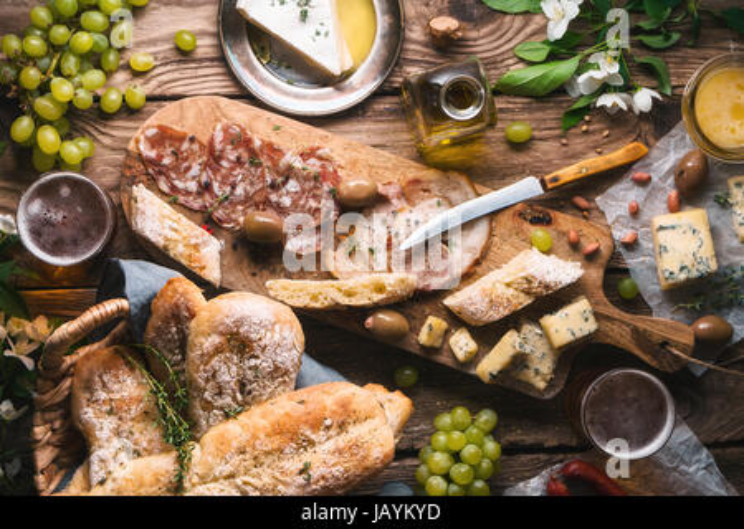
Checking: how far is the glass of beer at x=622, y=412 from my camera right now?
716 mm

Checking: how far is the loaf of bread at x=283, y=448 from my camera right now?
636 mm

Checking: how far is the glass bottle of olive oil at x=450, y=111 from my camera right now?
727 mm

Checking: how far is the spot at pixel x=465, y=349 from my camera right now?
727 mm

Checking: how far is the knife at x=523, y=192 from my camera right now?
739 mm

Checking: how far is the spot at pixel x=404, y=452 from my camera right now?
753 mm

